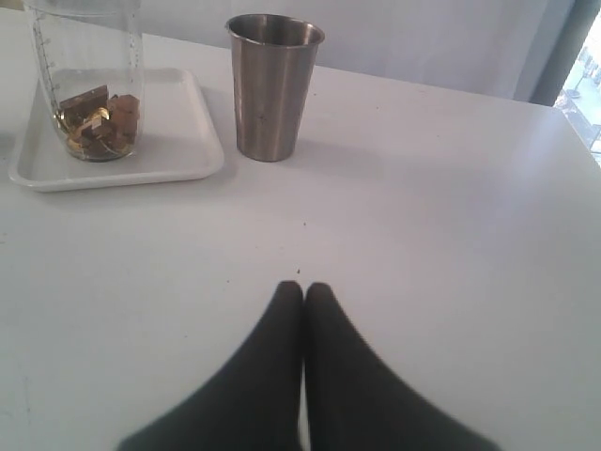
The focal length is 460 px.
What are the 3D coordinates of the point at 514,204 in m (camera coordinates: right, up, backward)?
(0.209, 0.001, -0.452)

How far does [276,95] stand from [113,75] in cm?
13.7

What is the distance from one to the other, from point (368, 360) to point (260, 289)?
25.4 cm

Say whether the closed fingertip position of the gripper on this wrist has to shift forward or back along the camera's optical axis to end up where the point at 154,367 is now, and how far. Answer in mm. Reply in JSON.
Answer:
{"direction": "forward", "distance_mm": 154}

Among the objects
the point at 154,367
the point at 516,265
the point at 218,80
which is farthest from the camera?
the point at 218,80

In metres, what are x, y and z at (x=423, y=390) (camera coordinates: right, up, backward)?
(0.074, -0.111, -0.280)

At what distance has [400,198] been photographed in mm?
440

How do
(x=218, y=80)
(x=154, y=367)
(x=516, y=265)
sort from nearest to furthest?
(x=154, y=367)
(x=516, y=265)
(x=218, y=80)

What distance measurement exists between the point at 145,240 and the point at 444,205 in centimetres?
27.0

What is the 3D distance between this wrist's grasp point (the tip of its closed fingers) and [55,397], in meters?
0.201

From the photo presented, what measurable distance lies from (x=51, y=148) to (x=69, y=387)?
0.874ft

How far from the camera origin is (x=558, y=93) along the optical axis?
0.700 metres

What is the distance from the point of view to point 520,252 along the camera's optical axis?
0.395 metres

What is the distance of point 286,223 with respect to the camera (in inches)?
15.49

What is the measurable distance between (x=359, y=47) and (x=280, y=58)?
0.353m

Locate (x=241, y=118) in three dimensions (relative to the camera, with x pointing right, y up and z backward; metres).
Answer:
(-0.055, 0.083, -0.444)

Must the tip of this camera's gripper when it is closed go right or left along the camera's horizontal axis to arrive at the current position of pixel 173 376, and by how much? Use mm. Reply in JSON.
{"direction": "left", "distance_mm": 75}

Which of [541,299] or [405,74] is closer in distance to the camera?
[541,299]

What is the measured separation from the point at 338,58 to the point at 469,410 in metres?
0.562

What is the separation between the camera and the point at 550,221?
435 millimetres

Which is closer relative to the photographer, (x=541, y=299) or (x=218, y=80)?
(x=541, y=299)

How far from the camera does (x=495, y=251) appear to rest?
1.285 ft

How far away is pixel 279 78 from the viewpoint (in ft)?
1.307

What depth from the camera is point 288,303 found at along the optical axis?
0.103 meters

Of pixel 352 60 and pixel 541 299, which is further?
pixel 352 60

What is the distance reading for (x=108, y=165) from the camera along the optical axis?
43.1 centimetres

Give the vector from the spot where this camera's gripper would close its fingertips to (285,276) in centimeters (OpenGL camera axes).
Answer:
(-1.2, -1.9, -22.3)
